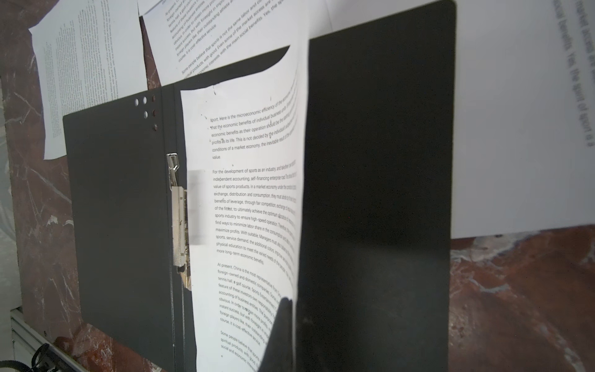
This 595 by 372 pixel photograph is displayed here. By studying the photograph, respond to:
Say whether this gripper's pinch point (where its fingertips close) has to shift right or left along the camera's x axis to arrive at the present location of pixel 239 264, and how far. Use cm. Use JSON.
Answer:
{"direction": "left", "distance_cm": 4.4}

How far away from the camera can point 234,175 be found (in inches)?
7.30

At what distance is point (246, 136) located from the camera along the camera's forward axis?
178 millimetres

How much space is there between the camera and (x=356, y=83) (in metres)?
0.14

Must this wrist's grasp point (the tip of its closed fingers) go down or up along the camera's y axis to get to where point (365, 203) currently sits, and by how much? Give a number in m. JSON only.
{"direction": "up", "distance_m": 0.040}

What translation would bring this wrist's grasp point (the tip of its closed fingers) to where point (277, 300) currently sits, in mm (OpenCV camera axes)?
(-9, 37, 79)

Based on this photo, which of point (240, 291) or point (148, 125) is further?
point (148, 125)

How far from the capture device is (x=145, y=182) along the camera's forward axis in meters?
0.24

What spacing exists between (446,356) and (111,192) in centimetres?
37.6

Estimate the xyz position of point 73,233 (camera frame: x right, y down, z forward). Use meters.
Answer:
(-0.355, 0.070, 0.343)

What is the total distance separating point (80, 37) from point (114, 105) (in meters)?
0.13

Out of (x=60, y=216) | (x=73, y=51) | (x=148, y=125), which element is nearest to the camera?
(x=148, y=125)

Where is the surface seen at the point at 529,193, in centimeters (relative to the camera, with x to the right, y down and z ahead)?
(12.3, 0.3, 10.7)

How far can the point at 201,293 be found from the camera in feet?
0.70

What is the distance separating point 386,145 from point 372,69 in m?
0.05

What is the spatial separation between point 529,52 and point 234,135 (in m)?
0.19

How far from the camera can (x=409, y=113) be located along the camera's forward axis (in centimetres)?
12.8

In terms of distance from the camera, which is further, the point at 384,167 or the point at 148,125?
the point at 148,125

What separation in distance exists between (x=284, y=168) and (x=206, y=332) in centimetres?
18.0

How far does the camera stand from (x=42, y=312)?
429 millimetres

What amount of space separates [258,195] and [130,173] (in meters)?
0.19

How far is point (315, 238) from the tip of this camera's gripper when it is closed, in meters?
0.07

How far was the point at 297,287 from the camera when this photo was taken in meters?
0.17

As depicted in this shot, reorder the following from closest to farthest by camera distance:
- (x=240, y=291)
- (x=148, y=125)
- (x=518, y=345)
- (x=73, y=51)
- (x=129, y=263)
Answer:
(x=518, y=345), (x=240, y=291), (x=148, y=125), (x=129, y=263), (x=73, y=51)

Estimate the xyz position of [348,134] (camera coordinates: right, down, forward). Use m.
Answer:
(0.040, -0.034, 0.143)

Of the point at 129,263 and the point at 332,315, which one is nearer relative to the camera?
the point at 332,315

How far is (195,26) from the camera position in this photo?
0.20 m
